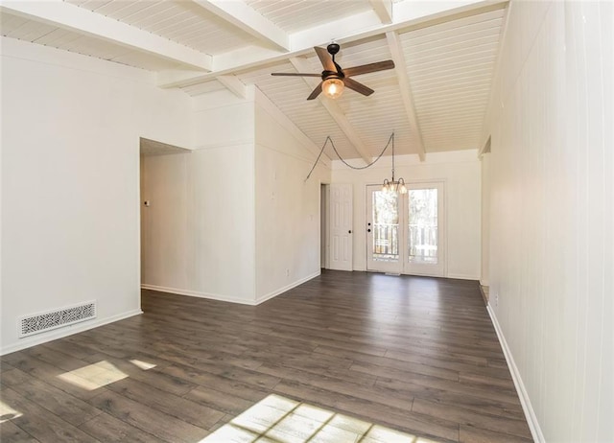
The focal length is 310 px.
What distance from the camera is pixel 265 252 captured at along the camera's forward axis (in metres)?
5.23

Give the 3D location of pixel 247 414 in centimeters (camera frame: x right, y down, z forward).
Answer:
(-42, 138, 224)

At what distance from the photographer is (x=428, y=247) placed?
7168 millimetres

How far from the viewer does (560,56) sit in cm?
168

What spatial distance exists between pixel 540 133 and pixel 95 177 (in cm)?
467

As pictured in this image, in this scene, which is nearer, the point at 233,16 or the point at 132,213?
the point at 233,16

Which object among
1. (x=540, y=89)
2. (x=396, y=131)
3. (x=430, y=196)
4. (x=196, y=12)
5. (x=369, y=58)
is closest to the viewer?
(x=540, y=89)

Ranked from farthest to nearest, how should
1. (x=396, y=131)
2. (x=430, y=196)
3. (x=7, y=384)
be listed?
(x=430, y=196), (x=396, y=131), (x=7, y=384)

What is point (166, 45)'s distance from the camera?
3.81 m

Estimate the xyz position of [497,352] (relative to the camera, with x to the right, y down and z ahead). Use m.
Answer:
(1.93, 1.33, 3.18)

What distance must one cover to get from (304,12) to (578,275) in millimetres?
3461

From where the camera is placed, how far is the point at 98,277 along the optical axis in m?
4.08

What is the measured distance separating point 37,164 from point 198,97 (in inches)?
104

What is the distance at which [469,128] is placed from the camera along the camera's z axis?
5.74 m

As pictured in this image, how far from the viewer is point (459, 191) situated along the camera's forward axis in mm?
6852

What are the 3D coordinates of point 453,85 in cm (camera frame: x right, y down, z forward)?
(210, -194, 450)

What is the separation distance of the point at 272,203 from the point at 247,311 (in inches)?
72.8

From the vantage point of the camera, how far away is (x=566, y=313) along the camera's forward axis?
5.12ft

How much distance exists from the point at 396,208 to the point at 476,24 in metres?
4.44

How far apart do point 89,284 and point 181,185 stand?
216cm

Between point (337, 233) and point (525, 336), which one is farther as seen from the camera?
point (337, 233)

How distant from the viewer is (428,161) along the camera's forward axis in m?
7.11

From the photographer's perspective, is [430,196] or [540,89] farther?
[430,196]
